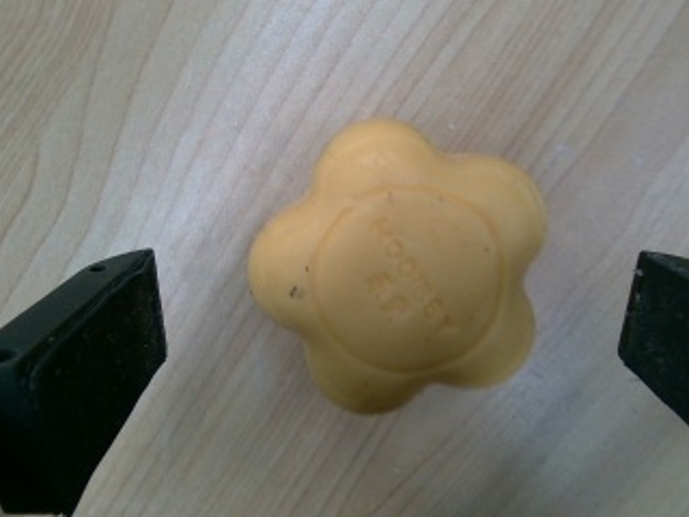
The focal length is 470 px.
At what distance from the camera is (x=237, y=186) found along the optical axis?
12.4 centimetres

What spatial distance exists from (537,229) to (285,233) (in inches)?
2.04

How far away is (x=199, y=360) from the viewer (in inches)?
5.24

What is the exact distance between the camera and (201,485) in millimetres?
139

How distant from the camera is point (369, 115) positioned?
0.393 ft

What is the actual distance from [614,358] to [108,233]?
0.144 metres

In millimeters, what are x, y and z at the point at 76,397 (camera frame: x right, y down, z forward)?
(-38, 20, 65)

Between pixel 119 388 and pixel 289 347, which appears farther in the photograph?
pixel 289 347

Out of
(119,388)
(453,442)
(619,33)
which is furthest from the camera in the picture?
(453,442)

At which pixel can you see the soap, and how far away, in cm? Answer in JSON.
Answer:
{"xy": [399, 296], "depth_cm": 9.3}

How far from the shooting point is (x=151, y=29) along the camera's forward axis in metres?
0.118

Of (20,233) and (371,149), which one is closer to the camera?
(371,149)

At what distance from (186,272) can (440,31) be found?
3.60 inches

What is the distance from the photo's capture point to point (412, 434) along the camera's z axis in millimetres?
134

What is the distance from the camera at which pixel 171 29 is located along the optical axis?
118mm

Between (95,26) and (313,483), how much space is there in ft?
0.455

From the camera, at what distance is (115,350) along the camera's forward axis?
75 millimetres

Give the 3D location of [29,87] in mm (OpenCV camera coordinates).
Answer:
(-83, -45, 122)

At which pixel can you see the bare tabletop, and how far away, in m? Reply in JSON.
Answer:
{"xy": [48, 130], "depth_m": 0.124}
